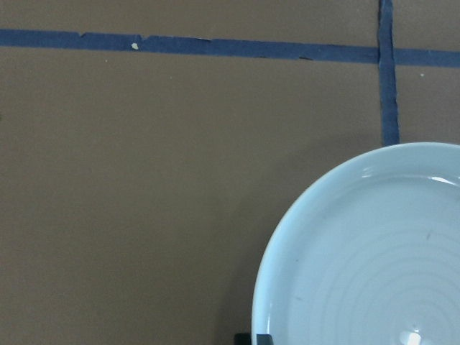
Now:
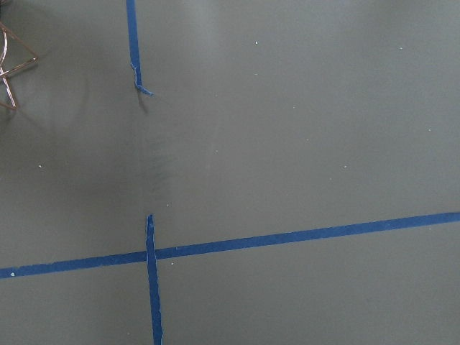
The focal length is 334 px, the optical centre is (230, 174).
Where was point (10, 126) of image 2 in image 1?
out of view
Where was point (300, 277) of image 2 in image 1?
out of view
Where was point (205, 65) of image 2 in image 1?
out of view
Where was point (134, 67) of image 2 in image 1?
out of view
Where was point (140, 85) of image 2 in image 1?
out of view
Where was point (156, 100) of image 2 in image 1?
out of view
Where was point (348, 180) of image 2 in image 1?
out of view
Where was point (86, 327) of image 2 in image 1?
[267, 156]
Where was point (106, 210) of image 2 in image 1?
out of view
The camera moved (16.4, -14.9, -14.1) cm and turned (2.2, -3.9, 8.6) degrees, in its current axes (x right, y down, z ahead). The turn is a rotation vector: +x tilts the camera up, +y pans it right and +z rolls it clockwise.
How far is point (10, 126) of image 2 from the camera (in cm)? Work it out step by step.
In image 1: out of view, so can't triangulate
Depth by eye ≈ 34.4 cm
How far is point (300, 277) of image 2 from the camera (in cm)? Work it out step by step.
In image 1: out of view, so can't triangulate
Depth by eye ≈ 31.4 cm
